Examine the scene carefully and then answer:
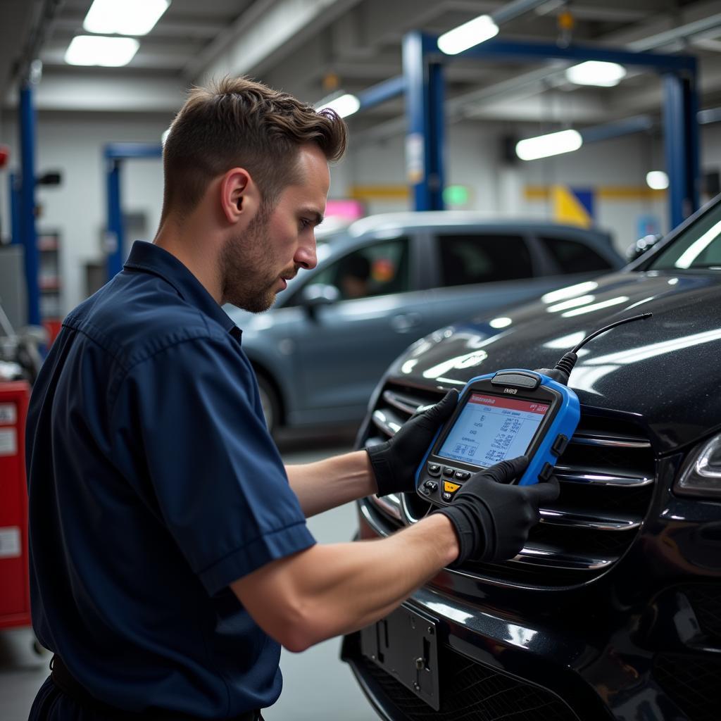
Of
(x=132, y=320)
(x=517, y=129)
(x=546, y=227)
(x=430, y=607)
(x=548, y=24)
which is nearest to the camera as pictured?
(x=132, y=320)

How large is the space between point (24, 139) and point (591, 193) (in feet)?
49.1

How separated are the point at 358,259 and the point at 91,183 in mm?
11814

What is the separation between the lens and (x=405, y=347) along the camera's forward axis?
19.0ft

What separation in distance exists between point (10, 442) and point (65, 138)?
47.5ft

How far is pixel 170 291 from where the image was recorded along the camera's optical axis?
120 cm

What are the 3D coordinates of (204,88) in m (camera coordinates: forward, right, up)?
(1.37, -0.24, 0.42)

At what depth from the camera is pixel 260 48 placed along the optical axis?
11.8 metres

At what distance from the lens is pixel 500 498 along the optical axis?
4.17 ft

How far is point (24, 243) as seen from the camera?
7.33 m

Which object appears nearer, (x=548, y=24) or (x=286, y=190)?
(x=286, y=190)

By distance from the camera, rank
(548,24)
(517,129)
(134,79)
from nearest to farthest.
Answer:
(548,24)
(134,79)
(517,129)

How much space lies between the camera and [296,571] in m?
1.04

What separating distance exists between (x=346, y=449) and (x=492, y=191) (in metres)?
14.1

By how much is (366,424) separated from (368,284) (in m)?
3.75

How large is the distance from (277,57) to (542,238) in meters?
7.55

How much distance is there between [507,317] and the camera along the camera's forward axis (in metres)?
2.13

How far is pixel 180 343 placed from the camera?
1.07 metres

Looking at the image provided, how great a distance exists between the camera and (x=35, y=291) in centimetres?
725

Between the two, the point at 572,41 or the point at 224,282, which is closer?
the point at 224,282

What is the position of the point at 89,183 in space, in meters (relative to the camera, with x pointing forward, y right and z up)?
(16.22, -4.97, 3.25)

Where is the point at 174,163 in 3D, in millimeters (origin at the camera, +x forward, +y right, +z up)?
(1262, -265, 281)

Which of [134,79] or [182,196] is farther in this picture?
[134,79]
